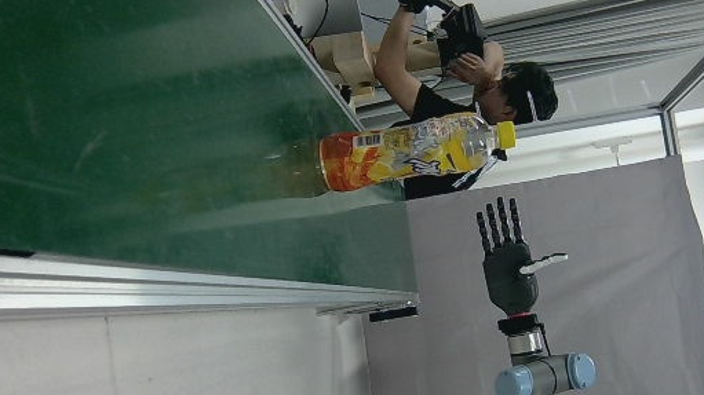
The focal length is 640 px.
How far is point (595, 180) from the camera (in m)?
1.734
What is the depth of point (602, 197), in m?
1.729
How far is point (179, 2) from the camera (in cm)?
39.2
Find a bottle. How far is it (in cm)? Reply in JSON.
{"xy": [393, 157], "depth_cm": 73.9}
